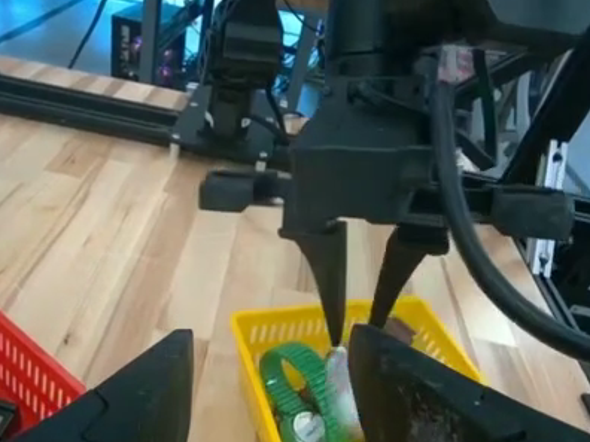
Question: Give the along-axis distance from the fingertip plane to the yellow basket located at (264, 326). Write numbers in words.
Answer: twenty centimetres

